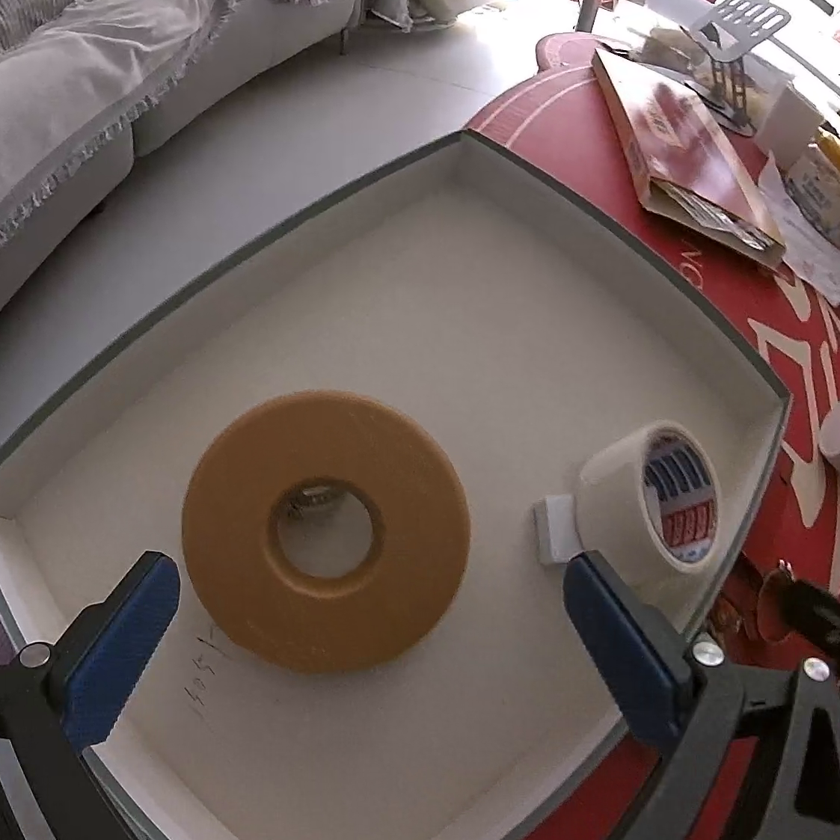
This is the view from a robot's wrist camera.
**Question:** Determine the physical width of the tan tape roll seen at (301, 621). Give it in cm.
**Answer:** 8 centimetres

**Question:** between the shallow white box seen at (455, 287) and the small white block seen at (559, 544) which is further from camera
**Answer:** the shallow white box

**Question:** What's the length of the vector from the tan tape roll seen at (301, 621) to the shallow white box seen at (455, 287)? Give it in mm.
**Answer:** 148 millimetres

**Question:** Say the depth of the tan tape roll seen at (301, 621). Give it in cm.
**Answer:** 12 centimetres

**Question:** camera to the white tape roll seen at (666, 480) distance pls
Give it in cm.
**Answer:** 15 centimetres

